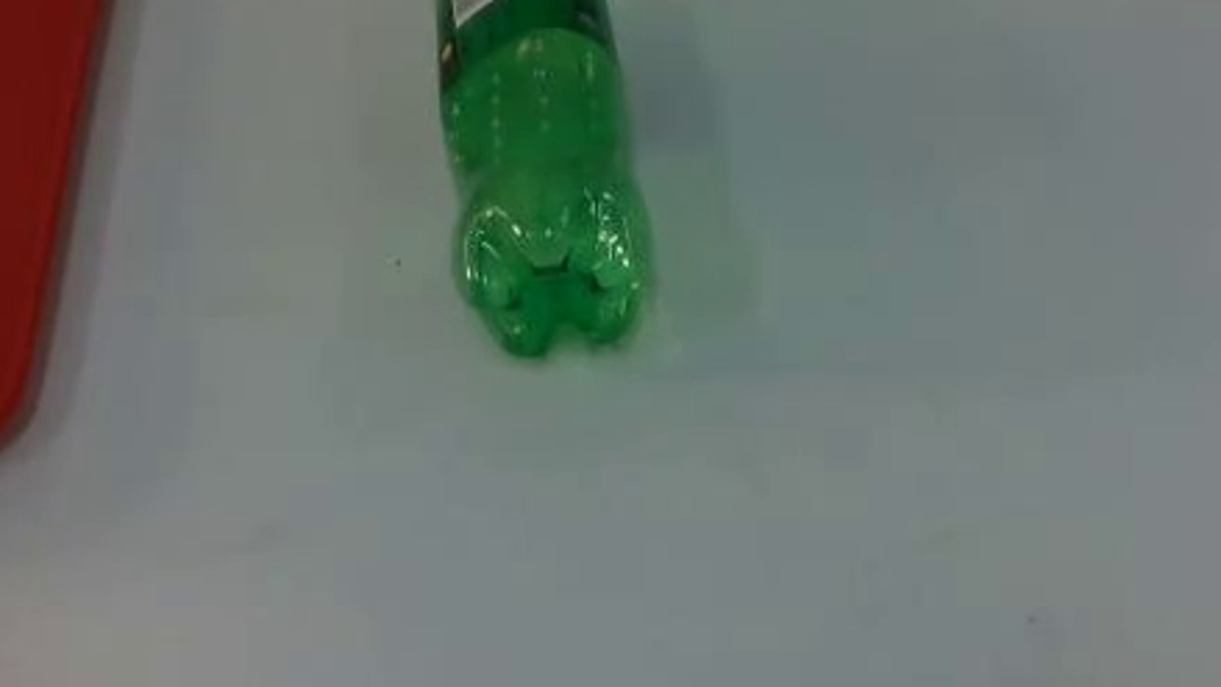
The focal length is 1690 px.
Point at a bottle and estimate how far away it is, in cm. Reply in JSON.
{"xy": [554, 232], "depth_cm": 50.7}
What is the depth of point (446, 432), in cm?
52.2
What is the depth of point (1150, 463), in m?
0.489
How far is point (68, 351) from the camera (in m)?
0.560
